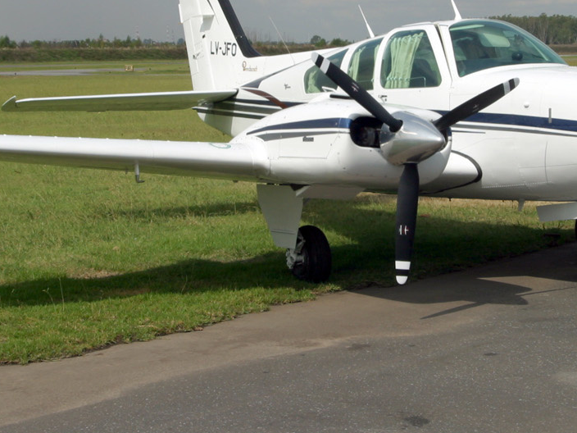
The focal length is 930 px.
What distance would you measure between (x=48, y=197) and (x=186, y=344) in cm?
896

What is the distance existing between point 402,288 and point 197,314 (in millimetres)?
2216

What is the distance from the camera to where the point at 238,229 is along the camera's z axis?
12.7 meters

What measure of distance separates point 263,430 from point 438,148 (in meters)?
3.53

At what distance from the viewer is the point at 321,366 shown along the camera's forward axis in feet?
22.6

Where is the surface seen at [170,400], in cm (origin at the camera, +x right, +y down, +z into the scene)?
(-77, 119, 625)

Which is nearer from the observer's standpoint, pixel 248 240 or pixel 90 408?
pixel 90 408

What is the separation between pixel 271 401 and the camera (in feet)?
20.2

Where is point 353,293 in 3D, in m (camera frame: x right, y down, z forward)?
(0.66, 0.76, 9.42)

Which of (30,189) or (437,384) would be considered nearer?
(437,384)

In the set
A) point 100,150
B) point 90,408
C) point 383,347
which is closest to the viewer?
point 90,408

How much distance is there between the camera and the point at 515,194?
901cm

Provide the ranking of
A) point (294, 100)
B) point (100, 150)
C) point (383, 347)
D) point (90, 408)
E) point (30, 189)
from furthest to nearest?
point (30, 189)
point (294, 100)
point (100, 150)
point (383, 347)
point (90, 408)

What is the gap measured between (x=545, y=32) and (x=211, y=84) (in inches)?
227

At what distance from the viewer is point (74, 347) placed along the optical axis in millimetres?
7566

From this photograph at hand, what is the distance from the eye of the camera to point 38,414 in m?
6.07

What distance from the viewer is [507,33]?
9.49m

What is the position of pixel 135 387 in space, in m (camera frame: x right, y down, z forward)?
(-1.04, 1.16, 6.58)

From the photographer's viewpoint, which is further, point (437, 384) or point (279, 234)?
point (279, 234)

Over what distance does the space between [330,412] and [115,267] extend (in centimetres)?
526

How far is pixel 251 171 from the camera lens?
9159 mm

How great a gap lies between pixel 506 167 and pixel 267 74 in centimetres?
507

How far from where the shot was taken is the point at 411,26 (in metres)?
9.63
